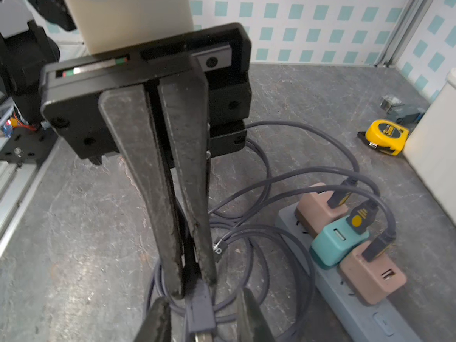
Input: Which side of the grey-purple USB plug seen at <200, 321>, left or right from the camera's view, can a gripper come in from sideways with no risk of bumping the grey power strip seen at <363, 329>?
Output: left
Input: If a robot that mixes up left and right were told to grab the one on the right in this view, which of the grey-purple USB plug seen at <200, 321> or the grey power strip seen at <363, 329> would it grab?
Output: the grey-purple USB plug
